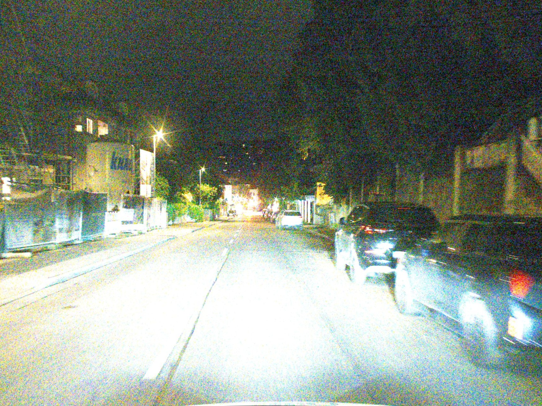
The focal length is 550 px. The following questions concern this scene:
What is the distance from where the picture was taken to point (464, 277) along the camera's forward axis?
5.78 meters

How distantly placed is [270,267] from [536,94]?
10.4 meters

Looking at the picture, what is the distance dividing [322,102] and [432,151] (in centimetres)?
626

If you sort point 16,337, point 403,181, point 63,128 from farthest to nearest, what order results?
1. point 63,128
2. point 403,181
3. point 16,337

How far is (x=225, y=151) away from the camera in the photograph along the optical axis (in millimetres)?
73252

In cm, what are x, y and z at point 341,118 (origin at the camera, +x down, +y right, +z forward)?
(-367, 321, 2488)

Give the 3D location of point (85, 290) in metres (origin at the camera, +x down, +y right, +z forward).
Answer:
(1.56, -3.46, 10.16)

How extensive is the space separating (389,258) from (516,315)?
5.24 m

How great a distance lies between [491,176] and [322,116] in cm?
1050

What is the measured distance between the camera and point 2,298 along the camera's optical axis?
9171 millimetres

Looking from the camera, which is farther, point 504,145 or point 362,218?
point 504,145

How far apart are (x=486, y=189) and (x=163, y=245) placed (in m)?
13.1

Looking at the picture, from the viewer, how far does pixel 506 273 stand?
512 cm

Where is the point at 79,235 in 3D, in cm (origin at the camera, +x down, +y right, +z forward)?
(120, -745, 2122)

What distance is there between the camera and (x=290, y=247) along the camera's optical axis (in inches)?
821

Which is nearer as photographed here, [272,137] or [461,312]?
[461,312]

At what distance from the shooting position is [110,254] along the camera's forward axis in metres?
16.7

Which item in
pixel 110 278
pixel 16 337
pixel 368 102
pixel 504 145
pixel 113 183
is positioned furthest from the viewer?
pixel 113 183

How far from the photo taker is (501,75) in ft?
52.8

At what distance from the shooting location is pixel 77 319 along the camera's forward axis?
7472 mm

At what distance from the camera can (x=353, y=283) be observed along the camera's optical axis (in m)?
11.1

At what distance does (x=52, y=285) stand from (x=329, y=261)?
25.4ft

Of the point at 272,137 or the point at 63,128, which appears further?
the point at 272,137
